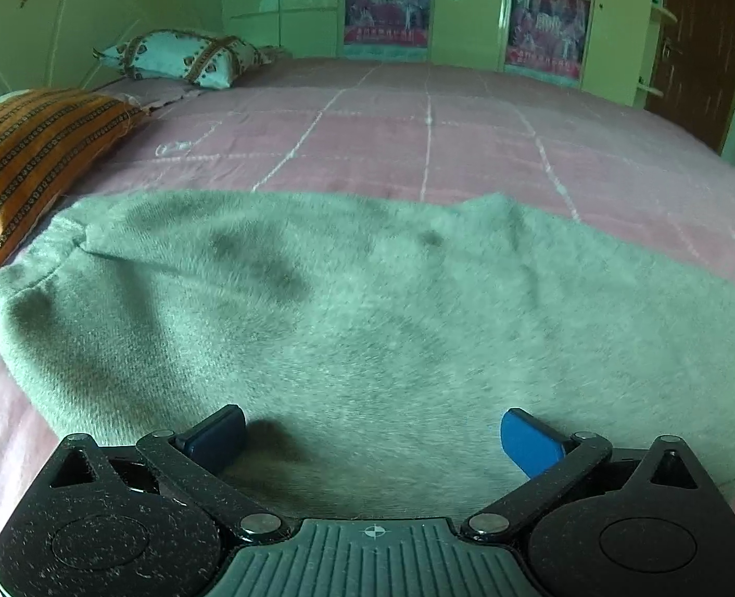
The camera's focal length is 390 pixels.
Operator: Could you check which is nearer to the camera, the surface at <43, 417> or the white patterned pillow? (Use "none" if it's out of view.)
Robot: The surface at <43, 417>
Operator: From the camera, how far is the pink bedspread @ <427, 134>? (Use "none" if it's out of view.)
Robot: 46.2 cm
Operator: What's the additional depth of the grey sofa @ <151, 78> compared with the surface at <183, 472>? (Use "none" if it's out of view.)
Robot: none
